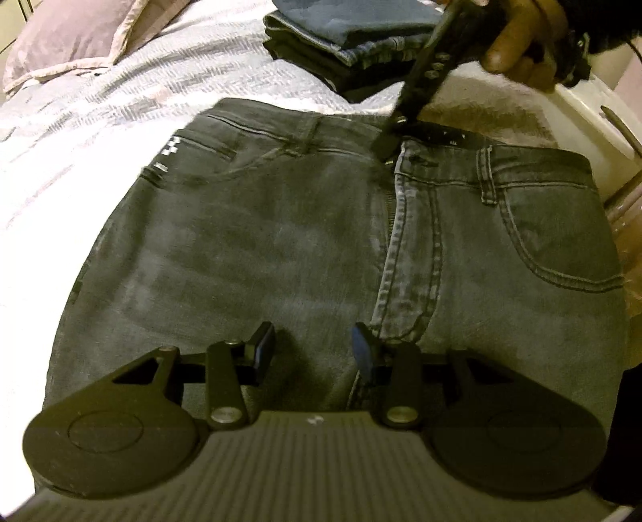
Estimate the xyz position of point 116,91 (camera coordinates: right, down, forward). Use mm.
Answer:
(-280, -242, 284)

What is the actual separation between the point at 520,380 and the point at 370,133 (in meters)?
0.199

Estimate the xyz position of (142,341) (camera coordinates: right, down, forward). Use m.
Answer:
(-0.103, 0.042, 0.147)

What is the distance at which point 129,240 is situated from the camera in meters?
0.177

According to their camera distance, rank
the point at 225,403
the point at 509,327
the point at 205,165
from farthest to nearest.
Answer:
the point at 205,165 > the point at 509,327 > the point at 225,403

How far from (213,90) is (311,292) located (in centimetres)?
25.4

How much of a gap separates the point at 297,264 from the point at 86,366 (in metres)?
0.152

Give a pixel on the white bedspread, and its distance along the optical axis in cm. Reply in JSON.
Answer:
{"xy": [80, 152], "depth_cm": 24.0}

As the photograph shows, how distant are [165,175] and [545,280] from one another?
0.285 meters

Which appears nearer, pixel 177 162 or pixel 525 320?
pixel 525 320

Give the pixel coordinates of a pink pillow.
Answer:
(72,40)

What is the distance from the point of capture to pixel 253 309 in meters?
0.157

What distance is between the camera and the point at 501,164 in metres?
0.194

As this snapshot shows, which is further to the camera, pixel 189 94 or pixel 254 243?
pixel 189 94

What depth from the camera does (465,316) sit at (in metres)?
0.153

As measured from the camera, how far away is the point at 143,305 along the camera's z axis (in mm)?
157

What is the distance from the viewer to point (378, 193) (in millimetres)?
189

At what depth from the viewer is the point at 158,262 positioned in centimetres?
16.9

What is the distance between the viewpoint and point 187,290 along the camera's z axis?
6.32 inches
